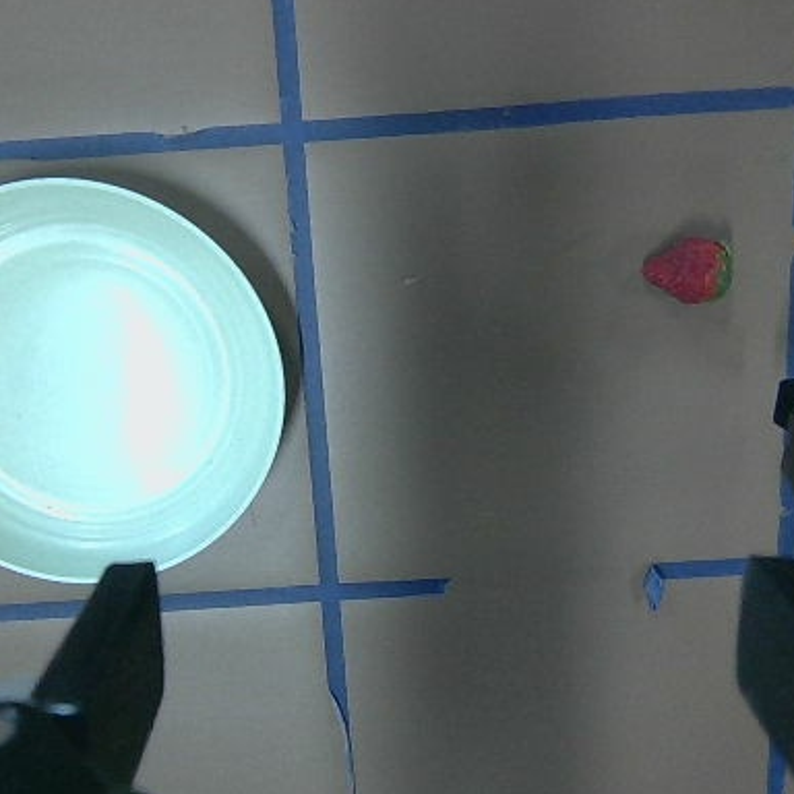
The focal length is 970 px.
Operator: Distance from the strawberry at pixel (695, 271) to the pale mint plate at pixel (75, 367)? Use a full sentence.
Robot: Measured in 3D, the distance from the pale mint plate at pixel (75, 367) to the strawberry at pixel (695, 271) is 29.4cm.
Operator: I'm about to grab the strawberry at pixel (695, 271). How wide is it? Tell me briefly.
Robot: The width of the strawberry at pixel (695, 271) is 3.8cm.
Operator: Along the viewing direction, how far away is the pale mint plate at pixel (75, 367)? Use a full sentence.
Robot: Measured from the camera, the pale mint plate at pixel (75, 367) is 46.9cm away.
